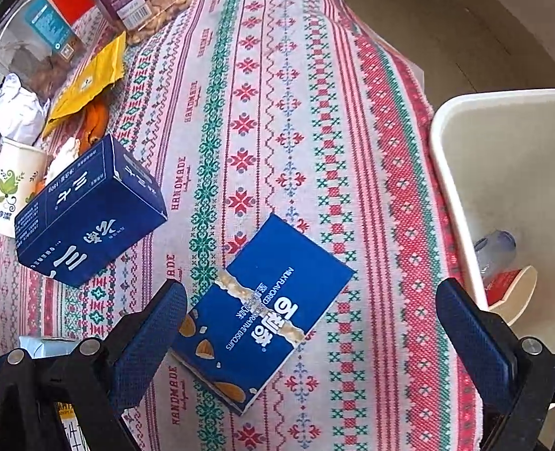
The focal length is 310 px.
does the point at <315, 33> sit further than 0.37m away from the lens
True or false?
false

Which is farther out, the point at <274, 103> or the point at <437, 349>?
the point at <274, 103>

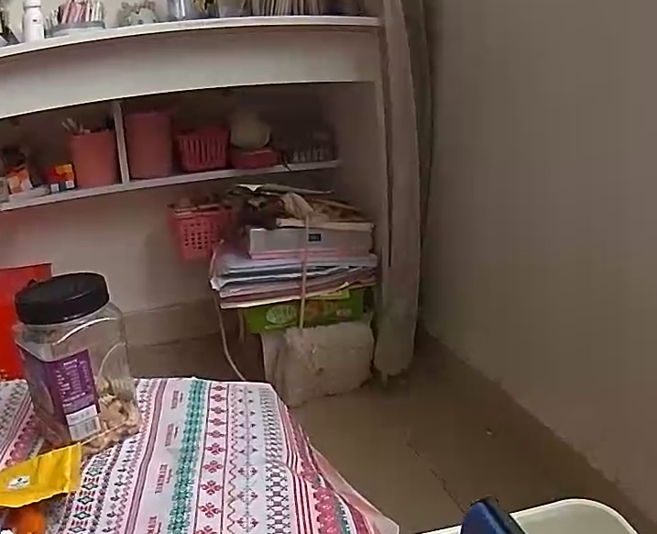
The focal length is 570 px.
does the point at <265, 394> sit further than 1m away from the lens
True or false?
false

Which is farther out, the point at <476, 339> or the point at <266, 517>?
the point at <476, 339>

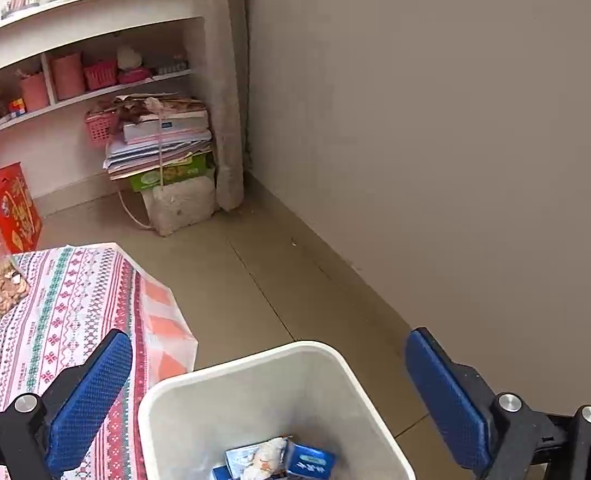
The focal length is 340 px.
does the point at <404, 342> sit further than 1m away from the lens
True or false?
false

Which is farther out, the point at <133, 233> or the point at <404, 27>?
the point at <133, 233>

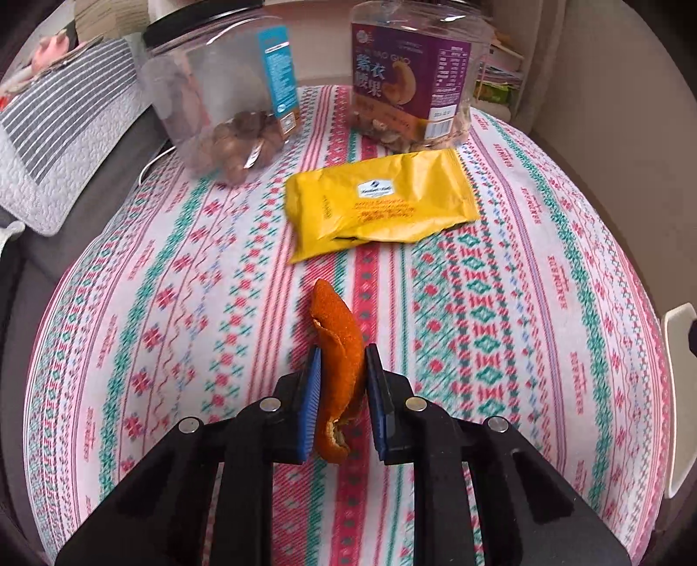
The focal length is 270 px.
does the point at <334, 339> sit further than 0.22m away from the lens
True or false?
false

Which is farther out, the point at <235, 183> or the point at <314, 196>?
the point at <235, 183>

